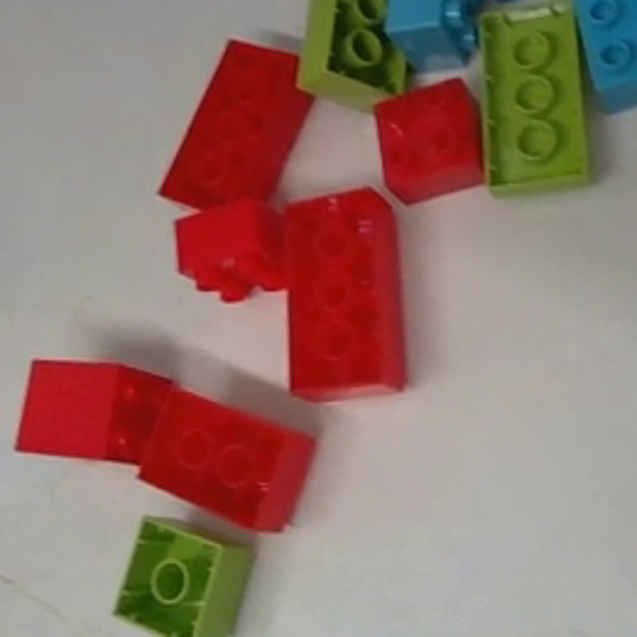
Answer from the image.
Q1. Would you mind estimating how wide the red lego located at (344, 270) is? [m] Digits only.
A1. 0.036

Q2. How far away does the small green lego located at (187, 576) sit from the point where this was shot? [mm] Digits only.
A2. 294

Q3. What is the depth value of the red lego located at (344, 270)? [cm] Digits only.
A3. 30.5

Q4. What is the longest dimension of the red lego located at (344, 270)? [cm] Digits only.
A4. 6.4

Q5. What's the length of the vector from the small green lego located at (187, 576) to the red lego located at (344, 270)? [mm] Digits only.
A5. 105

